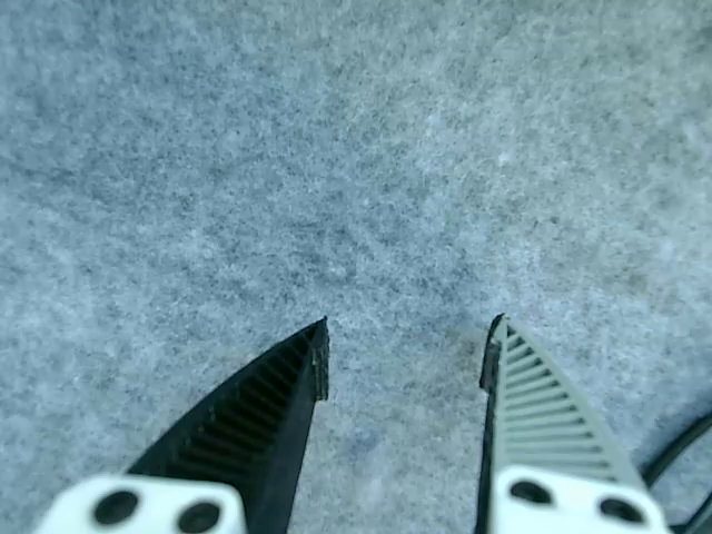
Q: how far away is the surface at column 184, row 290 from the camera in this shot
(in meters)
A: roughly 0.124 meters
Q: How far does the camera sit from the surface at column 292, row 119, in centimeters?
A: roughly 11.7 centimeters
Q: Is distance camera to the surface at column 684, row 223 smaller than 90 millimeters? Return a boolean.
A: false
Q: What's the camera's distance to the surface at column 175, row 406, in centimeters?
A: roughly 13.0 centimeters
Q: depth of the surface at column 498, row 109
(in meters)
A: roughly 0.118 meters
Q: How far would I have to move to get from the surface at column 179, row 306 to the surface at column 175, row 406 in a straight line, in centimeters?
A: roughly 2.7 centimeters
